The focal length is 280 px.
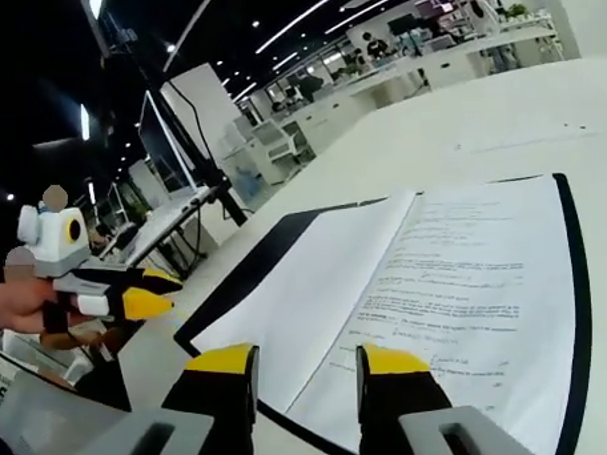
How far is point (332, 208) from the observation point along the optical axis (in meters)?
0.473

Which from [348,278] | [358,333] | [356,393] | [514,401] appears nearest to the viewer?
[514,401]

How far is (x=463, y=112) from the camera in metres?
0.531

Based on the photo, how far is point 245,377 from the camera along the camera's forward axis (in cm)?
7.4

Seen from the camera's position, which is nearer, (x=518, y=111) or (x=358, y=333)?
(x=358, y=333)

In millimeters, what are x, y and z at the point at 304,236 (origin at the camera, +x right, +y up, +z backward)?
(1, -14, -442)

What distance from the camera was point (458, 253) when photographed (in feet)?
0.738

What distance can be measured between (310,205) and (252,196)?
356.9 centimetres

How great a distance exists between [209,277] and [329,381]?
0.382 meters

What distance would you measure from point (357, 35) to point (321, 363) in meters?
6.201

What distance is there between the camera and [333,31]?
493.0 centimetres

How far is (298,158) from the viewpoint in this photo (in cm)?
345.0

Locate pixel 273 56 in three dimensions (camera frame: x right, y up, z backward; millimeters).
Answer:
(-616, 3539, -5040)

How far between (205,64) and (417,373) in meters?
5.528

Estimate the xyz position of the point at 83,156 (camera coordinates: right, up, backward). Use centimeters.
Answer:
(-139.5, 45.1, -134.0)

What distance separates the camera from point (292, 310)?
0.295 meters

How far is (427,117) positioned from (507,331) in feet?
2.064

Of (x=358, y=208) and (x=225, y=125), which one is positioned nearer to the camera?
(x=358, y=208)

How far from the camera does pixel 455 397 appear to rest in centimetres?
12.6

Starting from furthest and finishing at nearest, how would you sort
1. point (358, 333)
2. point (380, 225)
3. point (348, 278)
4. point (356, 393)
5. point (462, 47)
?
point (462, 47) → point (380, 225) → point (348, 278) → point (358, 333) → point (356, 393)

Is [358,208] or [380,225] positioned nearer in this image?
[380,225]

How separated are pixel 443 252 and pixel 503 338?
0.111m

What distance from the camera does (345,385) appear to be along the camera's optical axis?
0.590ft
